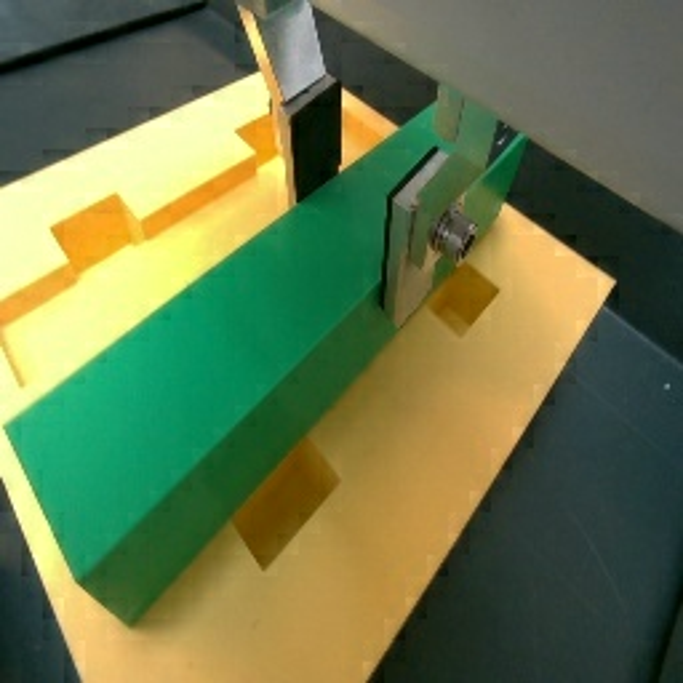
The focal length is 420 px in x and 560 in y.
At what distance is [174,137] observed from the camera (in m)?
0.232

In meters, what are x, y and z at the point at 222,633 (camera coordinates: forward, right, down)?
(0.113, -0.030, 0.060)

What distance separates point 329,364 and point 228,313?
0.104ft

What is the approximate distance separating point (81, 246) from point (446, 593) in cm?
20.9

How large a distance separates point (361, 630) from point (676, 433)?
8.09 inches

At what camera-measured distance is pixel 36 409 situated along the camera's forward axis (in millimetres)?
96

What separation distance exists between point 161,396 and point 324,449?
0.059m

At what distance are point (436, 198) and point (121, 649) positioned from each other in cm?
12.2

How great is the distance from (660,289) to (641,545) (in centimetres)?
11.7

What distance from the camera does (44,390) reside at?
0.148m

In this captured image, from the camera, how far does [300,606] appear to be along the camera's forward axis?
0.385ft

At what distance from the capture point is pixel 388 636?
11.4 centimetres

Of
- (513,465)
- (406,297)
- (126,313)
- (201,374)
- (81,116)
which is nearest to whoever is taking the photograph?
(201,374)

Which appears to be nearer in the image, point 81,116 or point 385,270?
point 385,270

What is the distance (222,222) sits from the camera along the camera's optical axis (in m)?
0.213

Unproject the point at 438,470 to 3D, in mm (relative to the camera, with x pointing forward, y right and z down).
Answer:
(141, 36, 33)

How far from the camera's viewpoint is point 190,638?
0.365 ft

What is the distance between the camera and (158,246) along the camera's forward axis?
20.1 centimetres

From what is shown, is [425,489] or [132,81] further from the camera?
[132,81]

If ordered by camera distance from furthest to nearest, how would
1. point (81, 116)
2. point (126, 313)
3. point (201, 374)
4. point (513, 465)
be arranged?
point (81, 116)
point (513, 465)
point (126, 313)
point (201, 374)

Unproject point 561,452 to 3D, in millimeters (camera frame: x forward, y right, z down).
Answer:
(210, 116, 42)

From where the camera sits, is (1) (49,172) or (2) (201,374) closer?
(2) (201,374)

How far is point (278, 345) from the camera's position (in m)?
0.113
